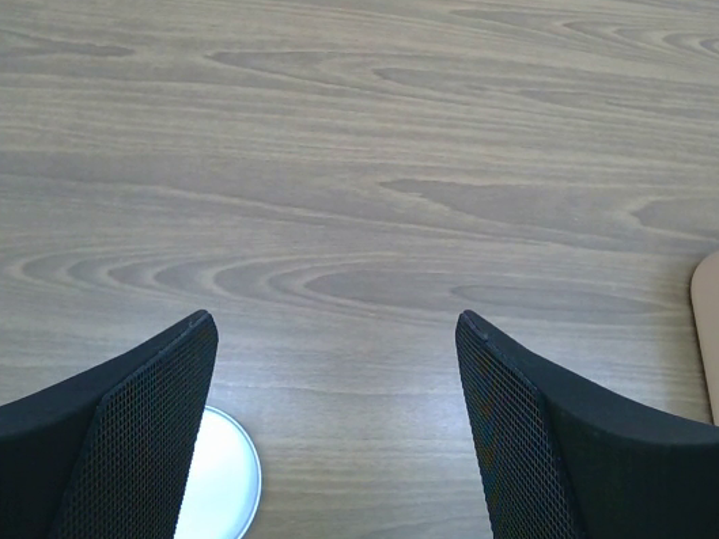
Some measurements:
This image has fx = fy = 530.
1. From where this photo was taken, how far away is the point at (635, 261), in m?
approx. 0.378 m
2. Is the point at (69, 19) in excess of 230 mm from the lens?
yes
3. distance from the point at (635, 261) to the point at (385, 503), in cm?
approx. 24.0 cm
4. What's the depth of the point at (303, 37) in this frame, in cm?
approx. 39.6 cm
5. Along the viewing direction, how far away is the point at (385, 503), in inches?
approx. 12.0 in
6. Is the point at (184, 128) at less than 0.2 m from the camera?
no
